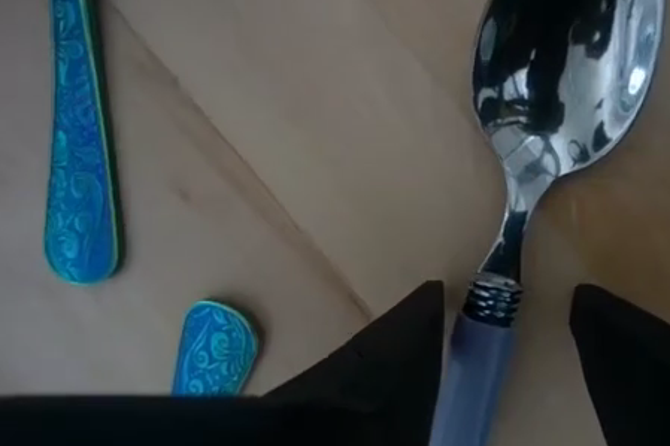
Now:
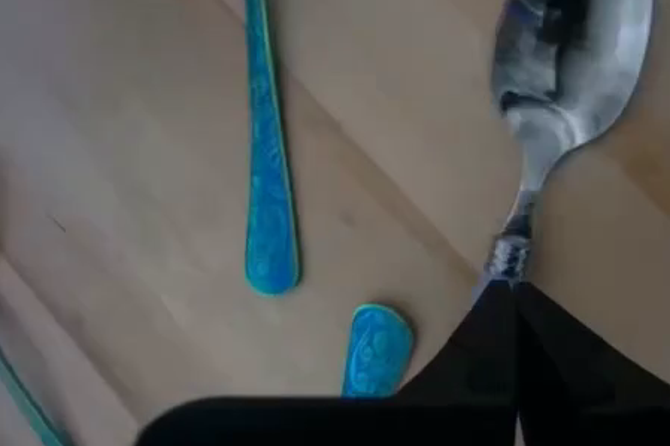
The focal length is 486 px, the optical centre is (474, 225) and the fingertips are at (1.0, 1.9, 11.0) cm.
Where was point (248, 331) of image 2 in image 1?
[47, 328]
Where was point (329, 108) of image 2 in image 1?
[166, 62]
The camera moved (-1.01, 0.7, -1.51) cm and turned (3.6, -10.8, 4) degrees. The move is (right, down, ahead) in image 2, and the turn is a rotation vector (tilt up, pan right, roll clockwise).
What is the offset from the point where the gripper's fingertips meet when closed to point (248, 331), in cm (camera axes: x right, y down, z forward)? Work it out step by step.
Match in image 1: (47, 328)
Lens distortion: small
Without the rotation = (47, 328) rotated by (-3.6, 10.8, -4) degrees = (190, 368)
Parallax in x = 190 - 248 = -58 px
Pixels from centre = 190 - 474 = -284 px
Depth = (focal length * move right - pixels from centre * move ahead) / parallax = (486 * (-1.01) - (-284) * (-1.51)) / (-58) = (-490.86 - 428.84) / (-58) = -919.7 / (-58) = 15.9 cm
Right of the camera = (x - centre x) * depth / focal length = (248 - 474) * 15.9 / 486 = -7.4 cm
Down from the camera = (y - centre y) * depth / focal length = (331 - 225) * 15.9 / 486 = 3.5 cm
Offset = (right, down, depth) - fingertips = (-7.4, 3.5, 15.9) - (1.0, 1.9, 11.0) = (-8.4, 1.6, 4.9) cm
Is that point where the fingertips would close? no
